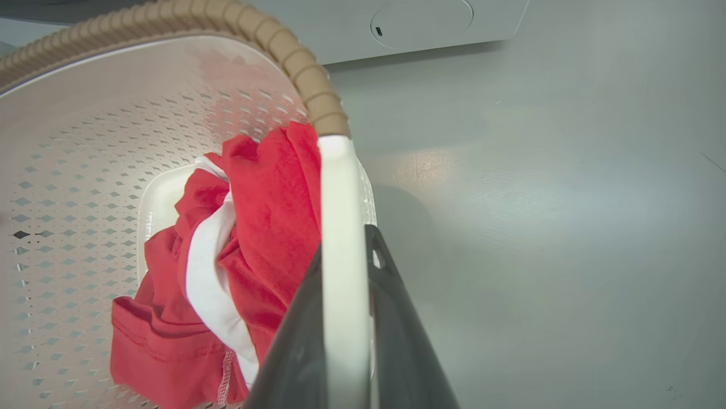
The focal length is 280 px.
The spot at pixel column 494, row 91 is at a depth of 23.9 centimetres.
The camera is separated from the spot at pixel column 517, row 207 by 23.2 centimetres.
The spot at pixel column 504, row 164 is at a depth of 23.6 centimetres.
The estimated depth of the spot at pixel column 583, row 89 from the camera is 22.7 centimetres.
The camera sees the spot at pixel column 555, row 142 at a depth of 23.1 centimetres.
